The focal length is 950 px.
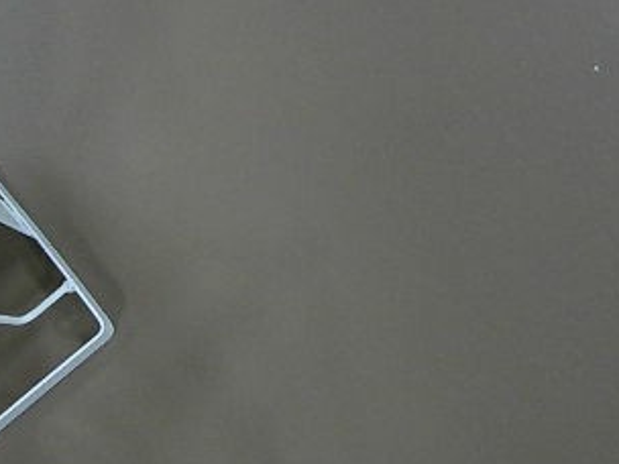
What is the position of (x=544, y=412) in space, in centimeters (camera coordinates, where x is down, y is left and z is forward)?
(7.4, -9.7, 39.3)

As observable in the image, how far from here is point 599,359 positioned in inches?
15.56

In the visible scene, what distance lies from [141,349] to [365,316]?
3.85 inches

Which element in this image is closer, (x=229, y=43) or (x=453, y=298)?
(x=453, y=298)

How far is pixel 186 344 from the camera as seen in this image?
410mm

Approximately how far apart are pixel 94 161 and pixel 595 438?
247 mm

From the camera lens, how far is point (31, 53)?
441 millimetres

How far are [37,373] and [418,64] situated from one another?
21.6 centimetres

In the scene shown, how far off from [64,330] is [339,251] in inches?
4.91

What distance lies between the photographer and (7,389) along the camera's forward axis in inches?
16.18

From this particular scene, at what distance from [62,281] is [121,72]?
0.328 feet

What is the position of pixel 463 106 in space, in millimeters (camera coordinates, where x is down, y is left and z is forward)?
(-56, -68, 420)

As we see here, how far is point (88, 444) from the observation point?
15.95 inches

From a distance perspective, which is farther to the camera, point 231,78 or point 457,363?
point 231,78

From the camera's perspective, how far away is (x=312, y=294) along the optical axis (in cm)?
41.0

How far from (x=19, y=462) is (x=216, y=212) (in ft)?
0.447

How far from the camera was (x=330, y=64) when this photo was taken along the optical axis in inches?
16.85

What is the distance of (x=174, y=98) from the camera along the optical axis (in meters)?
0.431

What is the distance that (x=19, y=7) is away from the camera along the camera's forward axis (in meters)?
0.446

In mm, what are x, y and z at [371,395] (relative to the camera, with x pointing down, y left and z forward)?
(69, -26, 400)
